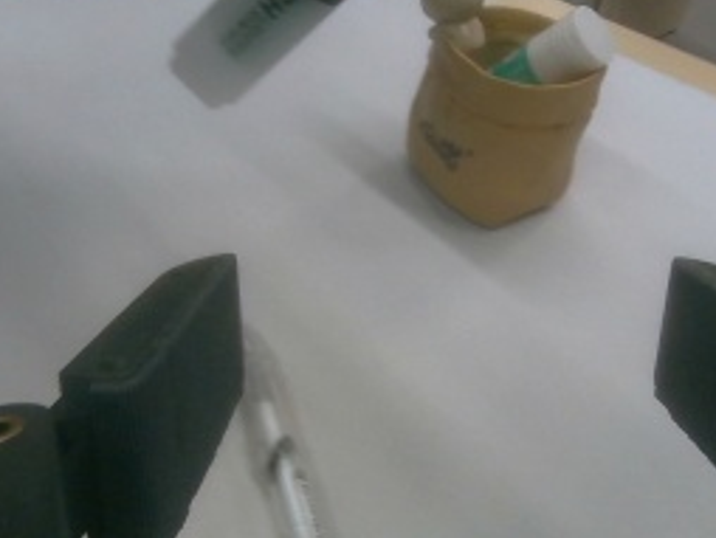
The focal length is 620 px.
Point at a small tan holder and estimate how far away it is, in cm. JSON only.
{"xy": [497, 130], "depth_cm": 25.6}
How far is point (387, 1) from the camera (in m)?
0.472
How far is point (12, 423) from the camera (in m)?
0.063
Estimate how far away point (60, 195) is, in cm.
28.4
